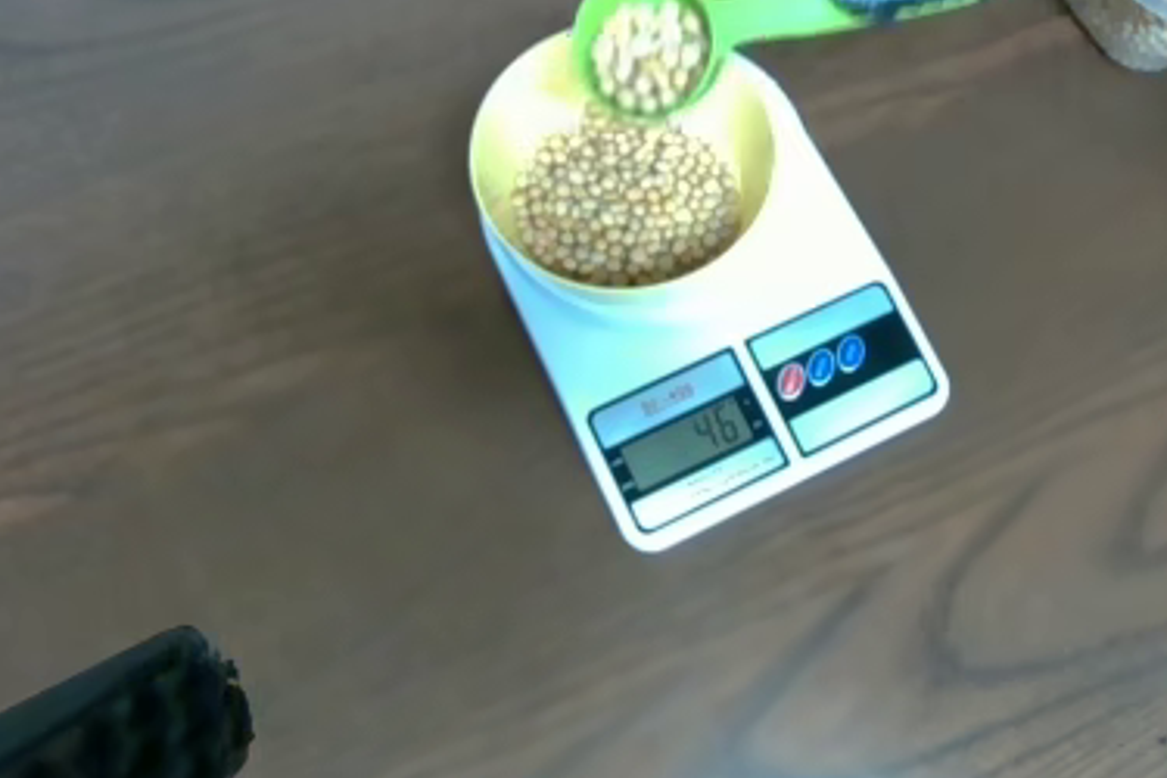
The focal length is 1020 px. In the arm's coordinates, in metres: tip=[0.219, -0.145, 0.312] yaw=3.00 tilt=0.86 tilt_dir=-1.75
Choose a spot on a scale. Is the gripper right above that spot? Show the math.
Scale: at (714, 409)
Where the gripper would land: (675, 754)
Offset right in the picture ≈ 0.011 m
Offset up in the picture ≈ 0.133 m
Picture right, in the arm's axes = (cos(yaw), sin(yaw)) = (cos(3.00), sin(3.00)) = (-0.990, 0.141)
Picture up, in the arm's axes = (-sin(yaw), cos(yaw)) = (-0.141, -0.990)
Move = offset right × picture right + offset up × picture up = 0.011 × (-0.990, 0.141) + 0.133 × (-0.141, -0.990) = (-0.030, -0.130) m
Goal = tip + move = (0.219, -0.145) + (-0.030, -0.130) = (0.189, -0.275) m
Length of the move = √((-0.030)² + (-0.130)²) = 0.133 m
Lined up (within 0.02 m)? 0.133 ≥ 0.02, so no
